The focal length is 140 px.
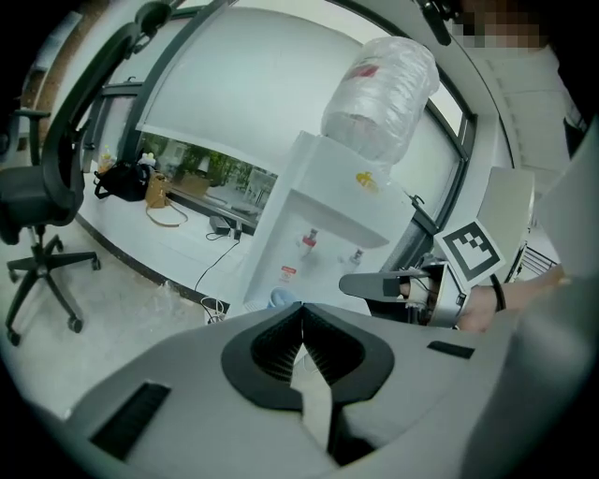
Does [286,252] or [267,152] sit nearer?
[286,252]

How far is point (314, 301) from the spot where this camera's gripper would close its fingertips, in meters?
0.280

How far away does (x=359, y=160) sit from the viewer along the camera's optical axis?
22.0 centimetres

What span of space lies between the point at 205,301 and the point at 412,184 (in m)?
1.581

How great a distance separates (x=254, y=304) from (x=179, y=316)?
23.14 inches

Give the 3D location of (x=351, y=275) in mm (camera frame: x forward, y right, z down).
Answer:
(192, 72, 54)

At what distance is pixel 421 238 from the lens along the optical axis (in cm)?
114.4

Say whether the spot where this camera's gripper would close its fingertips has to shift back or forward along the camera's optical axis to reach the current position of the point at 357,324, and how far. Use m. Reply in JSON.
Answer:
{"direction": "back", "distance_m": 0.041}

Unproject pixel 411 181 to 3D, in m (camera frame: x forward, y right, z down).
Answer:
(0.872, 0.837, -0.435)

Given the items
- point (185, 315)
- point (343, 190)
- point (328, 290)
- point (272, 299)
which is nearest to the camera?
point (343, 190)

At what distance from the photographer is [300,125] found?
694 millimetres

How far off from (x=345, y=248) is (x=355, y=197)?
124 mm

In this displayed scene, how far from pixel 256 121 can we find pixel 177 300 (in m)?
1.092

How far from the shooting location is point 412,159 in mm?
809

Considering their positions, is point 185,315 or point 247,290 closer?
point 247,290

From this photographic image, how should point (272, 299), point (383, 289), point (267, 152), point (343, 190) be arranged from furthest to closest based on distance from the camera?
point (267, 152), point (272, 299), point (343, 190), point (383, 289)

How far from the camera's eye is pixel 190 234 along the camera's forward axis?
0.553 m

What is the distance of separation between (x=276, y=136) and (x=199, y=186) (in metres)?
0.636

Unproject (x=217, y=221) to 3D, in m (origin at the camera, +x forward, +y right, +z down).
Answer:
(0.688, -0.445, -0.090)

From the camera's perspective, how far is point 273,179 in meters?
0.873

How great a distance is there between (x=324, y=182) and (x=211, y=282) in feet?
2.219

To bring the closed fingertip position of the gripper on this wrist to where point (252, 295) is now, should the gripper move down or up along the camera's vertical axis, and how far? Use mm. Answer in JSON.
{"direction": "down", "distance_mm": 83}

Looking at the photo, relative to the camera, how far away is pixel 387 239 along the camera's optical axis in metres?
0.288

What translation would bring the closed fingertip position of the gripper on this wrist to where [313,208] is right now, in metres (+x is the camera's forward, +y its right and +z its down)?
(0.161, 0.015, -0.112)

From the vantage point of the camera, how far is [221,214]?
80.0 cm

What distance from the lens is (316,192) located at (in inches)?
9.24

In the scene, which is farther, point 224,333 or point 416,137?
point 416,137
